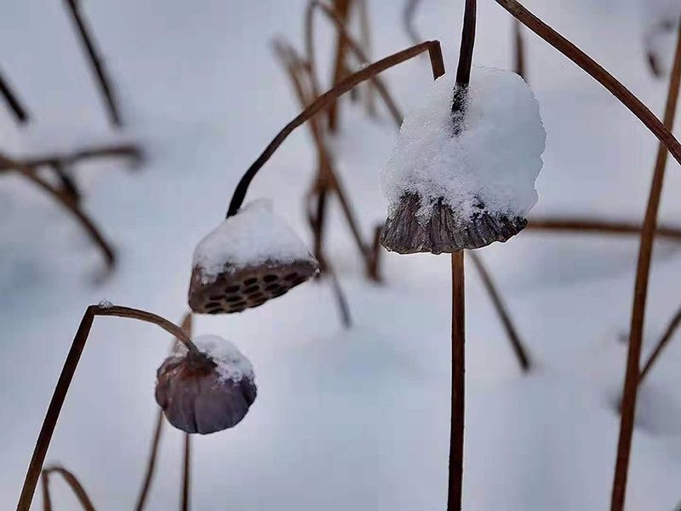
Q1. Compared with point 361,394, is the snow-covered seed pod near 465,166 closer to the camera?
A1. yep

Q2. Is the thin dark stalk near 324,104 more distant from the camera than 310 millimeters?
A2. yep

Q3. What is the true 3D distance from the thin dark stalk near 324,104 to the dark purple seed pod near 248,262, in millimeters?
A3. Roughly 105 millimeters.

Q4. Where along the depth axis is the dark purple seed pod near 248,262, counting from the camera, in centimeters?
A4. 73.0 centimeters.

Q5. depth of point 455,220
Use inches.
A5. Approximately 25.8 inches.

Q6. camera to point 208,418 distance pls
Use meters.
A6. About 0.754 meters.

